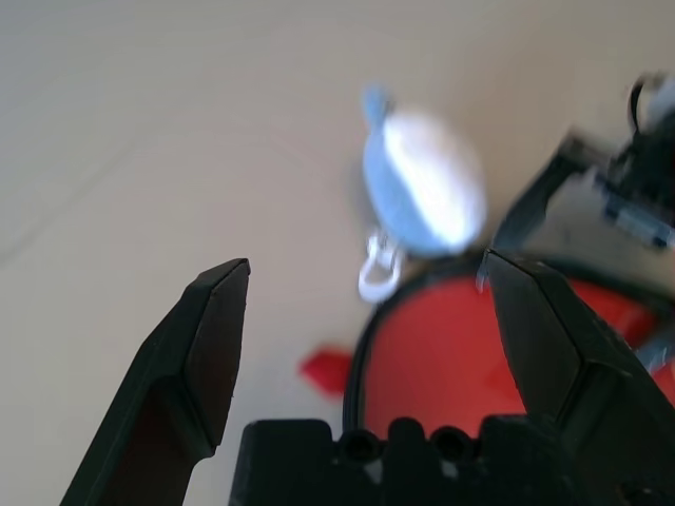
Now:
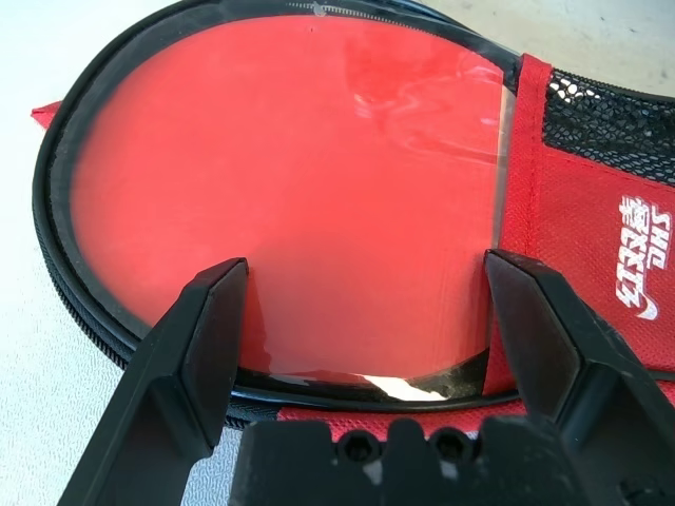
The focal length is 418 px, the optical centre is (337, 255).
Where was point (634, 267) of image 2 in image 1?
out of view
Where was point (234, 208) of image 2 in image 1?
hidden
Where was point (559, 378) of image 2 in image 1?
on the gripper
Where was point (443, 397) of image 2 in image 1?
out of view
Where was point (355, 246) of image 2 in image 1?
hidden
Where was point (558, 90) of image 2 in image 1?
out of view
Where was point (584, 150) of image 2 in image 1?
out of view
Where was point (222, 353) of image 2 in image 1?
on the gripper
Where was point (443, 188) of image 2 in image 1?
hidden
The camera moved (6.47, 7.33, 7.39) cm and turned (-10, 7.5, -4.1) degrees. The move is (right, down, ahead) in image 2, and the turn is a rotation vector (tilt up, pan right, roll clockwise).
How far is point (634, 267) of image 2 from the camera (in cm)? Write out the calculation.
Match in image 1: out of view, so can't triangulate
Depth by eye ≈ 13.1 cm
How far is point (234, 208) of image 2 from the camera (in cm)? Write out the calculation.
Match in image 1: hidden, so can't triangulate
Depth by eye ≈ 13.3 cm
